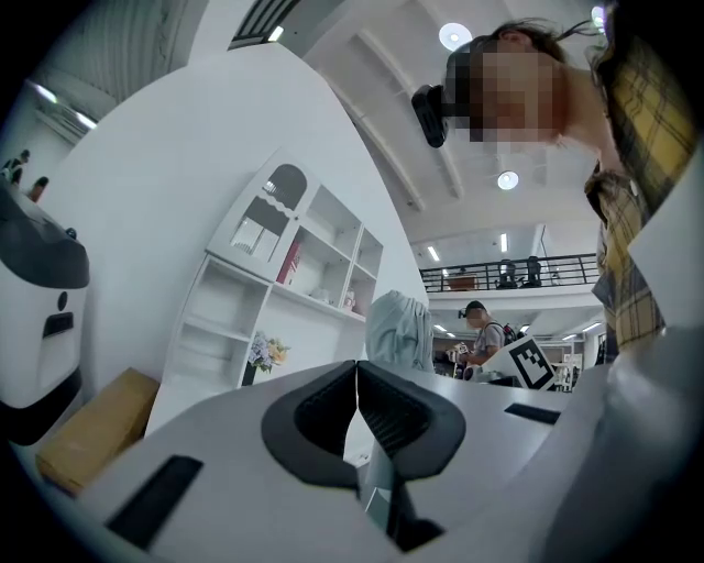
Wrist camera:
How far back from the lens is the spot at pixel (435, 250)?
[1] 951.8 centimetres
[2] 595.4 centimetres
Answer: 2
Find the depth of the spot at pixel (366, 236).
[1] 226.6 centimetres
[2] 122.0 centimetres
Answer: 2
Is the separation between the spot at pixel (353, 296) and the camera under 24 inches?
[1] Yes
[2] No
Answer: 2
